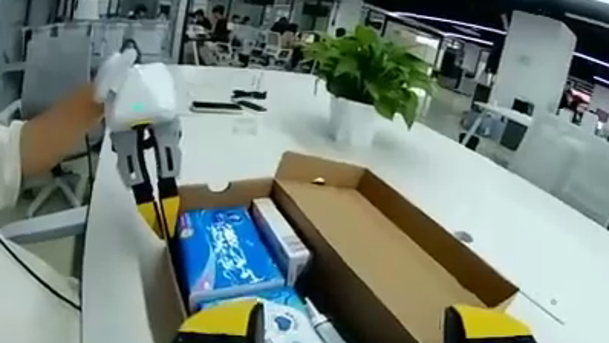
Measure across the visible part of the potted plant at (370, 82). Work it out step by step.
Actual size ≈ 26.6 cm
Edges: (332, 96), (426, 64)
Size in the image = √((426 - 332)² + (96 - 64)²) = 99 px
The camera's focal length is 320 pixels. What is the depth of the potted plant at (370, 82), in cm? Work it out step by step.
Distance from the camera = focal length · actual size / size in the image = 320 · 26.6 / 99 = 86.0 cm
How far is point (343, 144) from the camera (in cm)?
89.5
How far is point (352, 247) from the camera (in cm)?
34.4
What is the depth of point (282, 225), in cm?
37.0
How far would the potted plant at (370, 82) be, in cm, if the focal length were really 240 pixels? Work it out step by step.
Distance from the camera = focal length · actual size / size in the image = 240 · 26.6 / 99 = 64.5 cm
